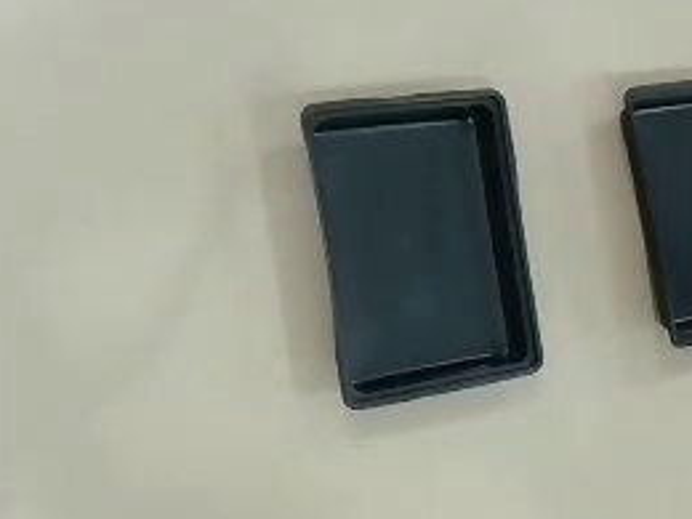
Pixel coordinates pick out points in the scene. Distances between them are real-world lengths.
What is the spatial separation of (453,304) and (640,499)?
0.209m

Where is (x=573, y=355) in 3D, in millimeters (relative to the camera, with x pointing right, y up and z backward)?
(160, -67, -663)

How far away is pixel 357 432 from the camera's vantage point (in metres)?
0.618

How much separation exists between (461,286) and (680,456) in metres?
0.221

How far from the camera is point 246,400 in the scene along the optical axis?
59.9cm

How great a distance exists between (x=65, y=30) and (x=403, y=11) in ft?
0.733

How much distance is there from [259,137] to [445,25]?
152 mm

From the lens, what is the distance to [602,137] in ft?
2.217

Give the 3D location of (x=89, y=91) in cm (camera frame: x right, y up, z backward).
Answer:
(-16.1, 10.6, -58.2)

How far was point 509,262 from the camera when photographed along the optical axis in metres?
0.632

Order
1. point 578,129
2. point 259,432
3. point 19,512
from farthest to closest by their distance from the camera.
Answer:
point 578,129 → point 259,432 → point 19,512

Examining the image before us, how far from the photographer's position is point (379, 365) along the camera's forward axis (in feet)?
2.040

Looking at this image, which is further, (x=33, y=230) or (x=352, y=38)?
(x=352, y=38)

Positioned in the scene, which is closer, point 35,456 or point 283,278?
point 35,456

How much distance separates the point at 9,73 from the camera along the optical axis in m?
0.568

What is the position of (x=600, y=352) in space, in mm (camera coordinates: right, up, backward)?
(181, -66, -668)

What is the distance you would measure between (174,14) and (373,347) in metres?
0.251

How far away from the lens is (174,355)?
1.932ft

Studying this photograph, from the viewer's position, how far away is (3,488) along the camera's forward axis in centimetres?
55.6

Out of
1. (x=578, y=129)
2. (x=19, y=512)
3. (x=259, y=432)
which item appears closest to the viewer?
(x=19, y=512)

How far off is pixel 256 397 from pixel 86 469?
0.117m

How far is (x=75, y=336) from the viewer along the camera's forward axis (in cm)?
57.3

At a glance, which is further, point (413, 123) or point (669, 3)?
point (669, 3)
